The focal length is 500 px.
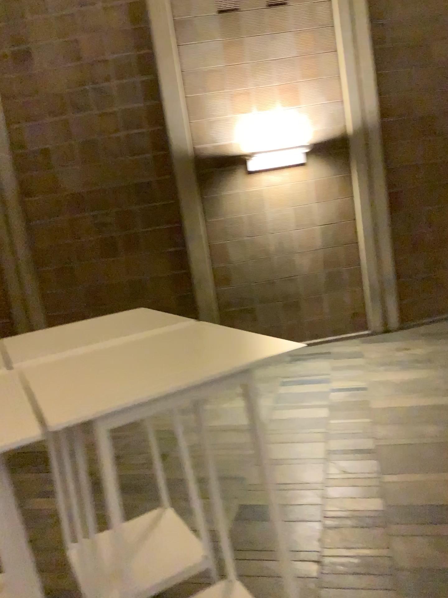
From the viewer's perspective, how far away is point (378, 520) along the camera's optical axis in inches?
91.7

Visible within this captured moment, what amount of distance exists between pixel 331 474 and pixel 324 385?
145 centimetres

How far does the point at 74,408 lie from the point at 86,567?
1.26 meters

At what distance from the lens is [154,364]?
124 cm

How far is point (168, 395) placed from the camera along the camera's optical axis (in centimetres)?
107

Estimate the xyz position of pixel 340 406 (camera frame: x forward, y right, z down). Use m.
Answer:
(3.69, 0.88, 0.85)

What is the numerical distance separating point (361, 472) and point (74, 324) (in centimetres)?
183

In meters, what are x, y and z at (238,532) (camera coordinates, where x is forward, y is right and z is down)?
(2.38, 0.07, 1.15)

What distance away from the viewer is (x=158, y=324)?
65.4 inches

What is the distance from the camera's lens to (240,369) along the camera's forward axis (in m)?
1.13

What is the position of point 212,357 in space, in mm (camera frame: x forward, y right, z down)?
(1210, -26, 158)

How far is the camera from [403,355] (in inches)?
185

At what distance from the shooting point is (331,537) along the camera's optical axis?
88.9 inches

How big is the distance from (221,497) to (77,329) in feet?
4.58

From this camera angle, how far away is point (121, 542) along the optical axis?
197 cm

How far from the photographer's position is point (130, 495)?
9.43ft

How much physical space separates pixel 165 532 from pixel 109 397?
1185 mm

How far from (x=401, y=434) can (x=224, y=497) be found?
124 centimetres
